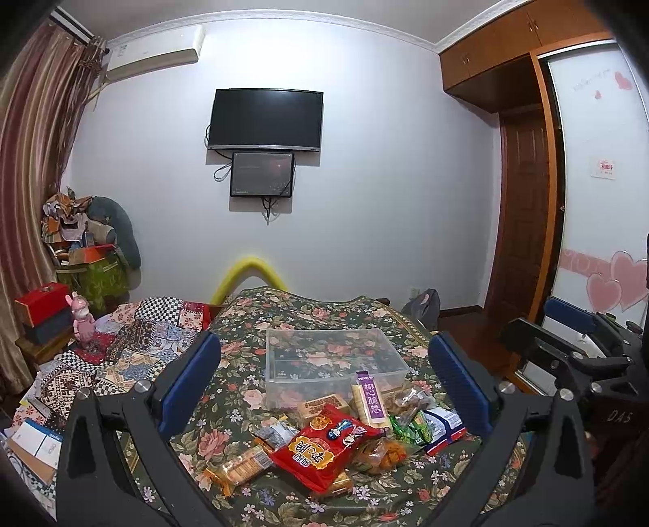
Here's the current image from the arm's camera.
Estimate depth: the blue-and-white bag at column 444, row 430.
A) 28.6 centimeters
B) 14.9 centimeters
A
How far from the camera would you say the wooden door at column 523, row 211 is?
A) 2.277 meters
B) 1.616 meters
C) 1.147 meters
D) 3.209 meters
B
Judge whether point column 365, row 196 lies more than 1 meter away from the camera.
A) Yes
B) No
A
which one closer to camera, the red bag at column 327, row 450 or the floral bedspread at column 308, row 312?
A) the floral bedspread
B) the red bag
B
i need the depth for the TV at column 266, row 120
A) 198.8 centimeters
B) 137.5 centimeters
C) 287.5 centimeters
B
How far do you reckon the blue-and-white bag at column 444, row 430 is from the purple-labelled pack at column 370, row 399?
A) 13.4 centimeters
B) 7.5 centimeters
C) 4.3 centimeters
A
